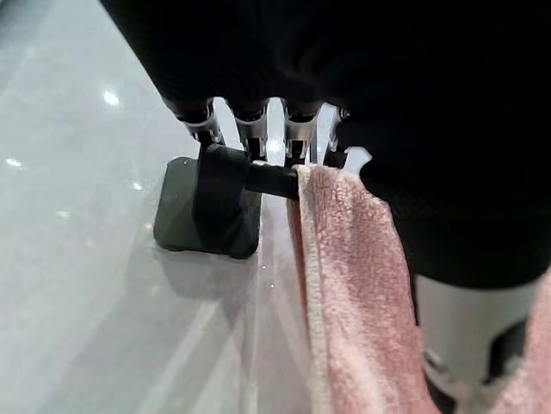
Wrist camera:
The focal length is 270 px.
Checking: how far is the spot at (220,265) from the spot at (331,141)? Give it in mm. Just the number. 100
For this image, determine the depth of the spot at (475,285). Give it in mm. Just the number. 62
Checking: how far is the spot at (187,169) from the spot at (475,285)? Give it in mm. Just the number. 170
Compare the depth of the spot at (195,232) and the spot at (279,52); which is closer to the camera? spot at (279,52)
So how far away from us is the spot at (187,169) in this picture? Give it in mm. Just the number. 183
